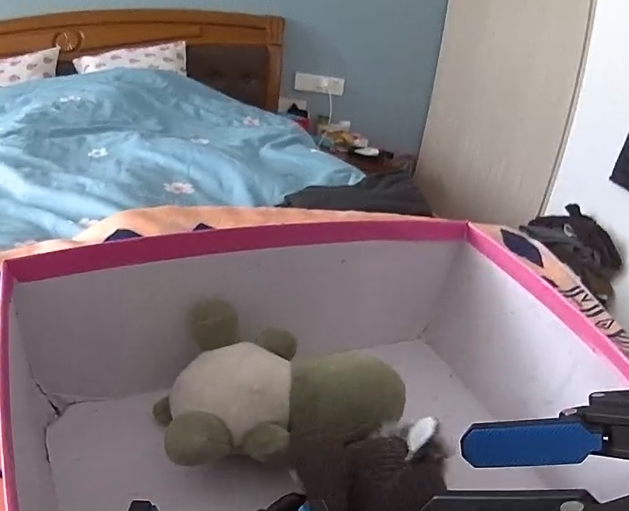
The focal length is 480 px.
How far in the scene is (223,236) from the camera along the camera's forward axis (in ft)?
0.791

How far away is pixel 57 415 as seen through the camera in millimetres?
229

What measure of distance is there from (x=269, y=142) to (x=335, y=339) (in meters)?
1.106

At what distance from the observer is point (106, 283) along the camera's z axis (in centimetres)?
21.7

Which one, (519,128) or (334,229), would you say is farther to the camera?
(519,128)

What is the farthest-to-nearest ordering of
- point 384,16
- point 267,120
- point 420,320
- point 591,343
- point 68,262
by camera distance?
point 384,16, point 267,120, point 420,320, point 591,343, point 68,262

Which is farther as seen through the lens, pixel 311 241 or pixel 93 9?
pixel 93 9

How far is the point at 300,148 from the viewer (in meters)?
1.332

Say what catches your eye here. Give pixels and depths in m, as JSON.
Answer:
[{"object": "wooden headboard", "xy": [70, 30], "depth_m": 1.604}, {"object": "bed", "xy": [87, 148], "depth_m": 1.109}]

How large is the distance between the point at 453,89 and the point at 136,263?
2331 mm

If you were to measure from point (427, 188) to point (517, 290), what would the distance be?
2278 mm

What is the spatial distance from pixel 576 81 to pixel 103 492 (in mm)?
1997

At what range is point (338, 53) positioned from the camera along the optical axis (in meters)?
2.133

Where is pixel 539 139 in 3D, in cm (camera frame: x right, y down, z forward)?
(92.7, -52.9, 180.7)

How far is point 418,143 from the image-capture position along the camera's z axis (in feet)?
8.237

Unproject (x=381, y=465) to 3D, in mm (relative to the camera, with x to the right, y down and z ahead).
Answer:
(29, 81, 176)

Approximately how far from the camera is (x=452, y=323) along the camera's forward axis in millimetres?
343

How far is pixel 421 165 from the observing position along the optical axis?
2.529m
